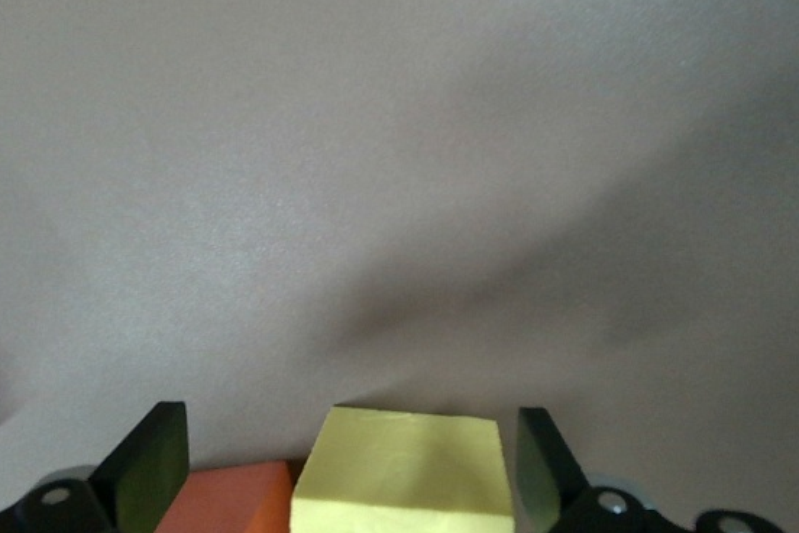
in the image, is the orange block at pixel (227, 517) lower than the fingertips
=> yes
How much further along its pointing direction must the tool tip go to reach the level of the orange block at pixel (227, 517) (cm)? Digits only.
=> 2.4
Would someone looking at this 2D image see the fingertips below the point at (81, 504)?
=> no
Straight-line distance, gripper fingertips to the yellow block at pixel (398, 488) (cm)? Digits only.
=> 2.2
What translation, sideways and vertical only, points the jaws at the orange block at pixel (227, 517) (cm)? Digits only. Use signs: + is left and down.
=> (4.5, 4.2)
